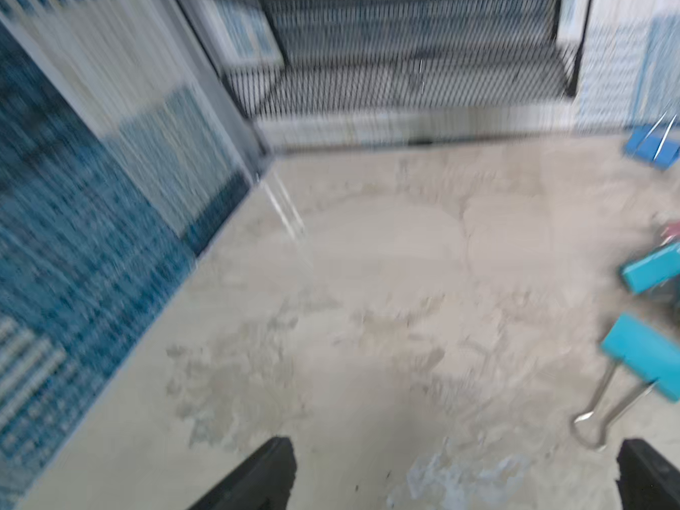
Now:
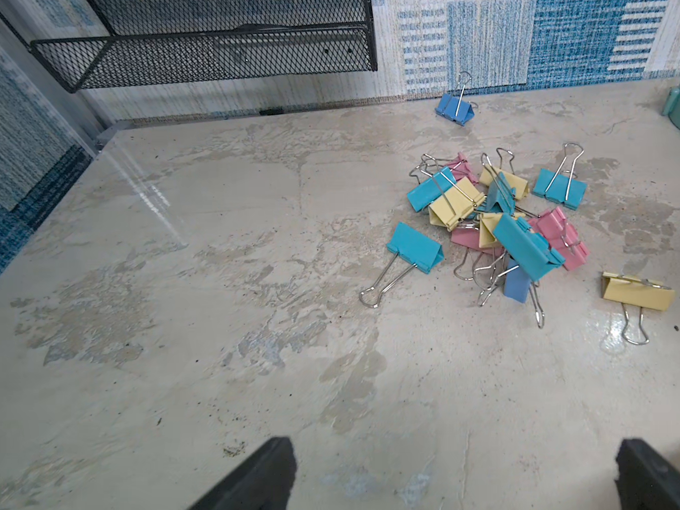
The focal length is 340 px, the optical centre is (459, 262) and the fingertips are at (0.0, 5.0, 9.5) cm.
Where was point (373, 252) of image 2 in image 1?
[577, 349]
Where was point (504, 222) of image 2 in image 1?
out of view
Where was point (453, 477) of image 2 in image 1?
out of view
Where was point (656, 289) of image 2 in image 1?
out of view
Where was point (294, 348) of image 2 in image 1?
[487, 499]
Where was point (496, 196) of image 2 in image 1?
out of view
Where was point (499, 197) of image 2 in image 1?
out of view
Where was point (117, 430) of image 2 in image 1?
out of view
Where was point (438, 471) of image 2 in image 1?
out of view
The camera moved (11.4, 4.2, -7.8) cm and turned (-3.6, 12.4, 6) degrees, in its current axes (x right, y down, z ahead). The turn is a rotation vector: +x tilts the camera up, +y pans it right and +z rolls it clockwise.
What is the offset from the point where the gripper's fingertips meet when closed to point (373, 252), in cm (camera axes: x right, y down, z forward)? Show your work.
Match in image 1: (577, 349)
Lens distortion: small
With the camera's turn undone = (577, 349) rotated by (3.6, -12.4, -6) degrees = (505, 315)
Shift in x = 505 − 373 = 132 px
Pixels from centre = 505 − 459 = 46 px
Depth = (focal length × move right − pixels from centre × move ahead) / shift = (340 × 11.4 − 46 × (-7.8)) / 132 = (3876 − (-358.8)) / 132 = 4234.8 / 132 = 32.1 cm
Right of the camera = (x − centre x) × depth / focal length = (373 − 459) × 32.1 / 340 = -8.1 cm
Down from the camera = (y − centre y) × depth / focal length = (252 − 262) × 32.1 / 340 = -0.9 cm
Offset = (right, down, depth) − fingertips = (-8.1, -0.9, 32.1) − (0.0, 5.0, 9.5) = (-8.1, -5.9, 22.6) cm
Between the fingers? no
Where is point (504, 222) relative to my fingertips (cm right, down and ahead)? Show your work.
Match in image 1: out of view, so can't triangulate
Estimated depth ≈ 26.2 cm
Right of the camera ≈ 3.5 cm
Down from the camera ≈ -2.9 cm
Offset = (right, down, depth) − fingertips = (3.5, -2.9, 26.2) − (0.0, 5.0, 9.5) = (3.5, -7.9, 16.7) cm
Between the fingers? no
